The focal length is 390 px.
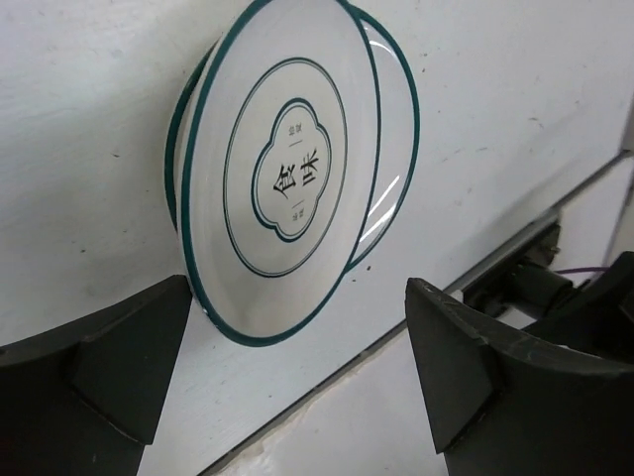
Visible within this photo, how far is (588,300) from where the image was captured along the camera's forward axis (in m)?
0.342

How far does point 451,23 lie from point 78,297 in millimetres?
303

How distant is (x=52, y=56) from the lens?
15.9 cm

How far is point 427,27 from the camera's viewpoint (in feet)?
0.878

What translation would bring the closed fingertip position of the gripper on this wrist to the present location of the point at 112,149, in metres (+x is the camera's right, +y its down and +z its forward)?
(-0.090, -0.061, 0.036)

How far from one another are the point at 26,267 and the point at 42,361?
0.145m

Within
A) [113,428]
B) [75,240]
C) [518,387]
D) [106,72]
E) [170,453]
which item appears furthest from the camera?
[170,453]

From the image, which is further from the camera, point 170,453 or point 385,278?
point 385,278

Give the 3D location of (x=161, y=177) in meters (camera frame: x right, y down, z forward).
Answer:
(-0.078, -0.034, 0.205)

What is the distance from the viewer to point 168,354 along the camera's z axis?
0.428 ft

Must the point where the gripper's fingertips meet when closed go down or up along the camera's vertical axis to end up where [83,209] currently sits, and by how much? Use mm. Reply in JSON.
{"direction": "up", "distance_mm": 32}

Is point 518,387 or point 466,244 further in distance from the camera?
point 466,244

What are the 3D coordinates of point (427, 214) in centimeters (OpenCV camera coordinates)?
(10.8, -2.5, 35.5)

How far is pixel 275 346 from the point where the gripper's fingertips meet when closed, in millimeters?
175

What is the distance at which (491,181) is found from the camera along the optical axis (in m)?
0.401

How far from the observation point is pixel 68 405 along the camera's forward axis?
7.7 centimetres

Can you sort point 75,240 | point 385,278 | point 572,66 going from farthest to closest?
point 572,66
point 385,278
point 75,240

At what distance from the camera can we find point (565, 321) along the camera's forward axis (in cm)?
35.3

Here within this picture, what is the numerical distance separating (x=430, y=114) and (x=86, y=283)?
26.5 cm

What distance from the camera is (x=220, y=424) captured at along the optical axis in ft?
1.019

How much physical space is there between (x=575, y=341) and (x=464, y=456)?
34.6 cm

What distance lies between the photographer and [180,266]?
0.761 ft

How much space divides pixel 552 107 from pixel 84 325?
482 mm

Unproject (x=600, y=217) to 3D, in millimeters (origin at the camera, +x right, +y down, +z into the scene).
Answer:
(489, -40, 645)

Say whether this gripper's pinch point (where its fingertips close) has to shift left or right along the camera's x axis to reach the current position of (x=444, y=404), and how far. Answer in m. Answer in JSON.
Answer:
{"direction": "right", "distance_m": 0.043}

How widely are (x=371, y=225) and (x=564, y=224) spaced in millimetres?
414
